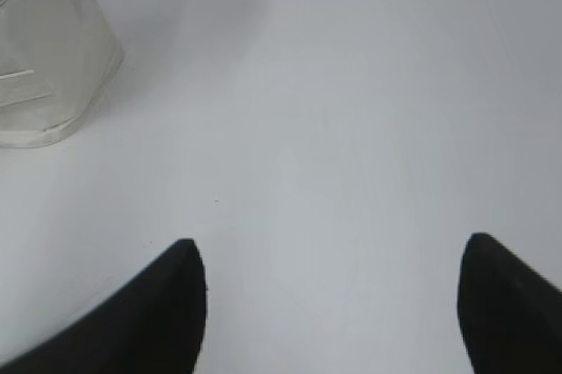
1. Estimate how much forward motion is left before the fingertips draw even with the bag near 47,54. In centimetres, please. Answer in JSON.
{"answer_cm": 22.7}
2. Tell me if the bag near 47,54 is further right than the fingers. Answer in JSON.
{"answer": false}
